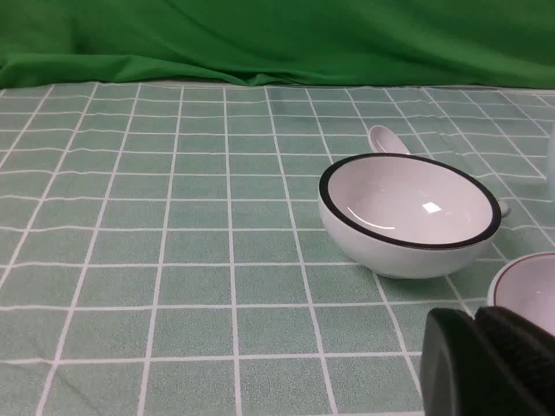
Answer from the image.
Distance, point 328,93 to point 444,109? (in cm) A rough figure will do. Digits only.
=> 13
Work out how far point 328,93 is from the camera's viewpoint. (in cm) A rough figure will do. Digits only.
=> 61
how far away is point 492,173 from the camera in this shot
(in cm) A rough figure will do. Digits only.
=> 48
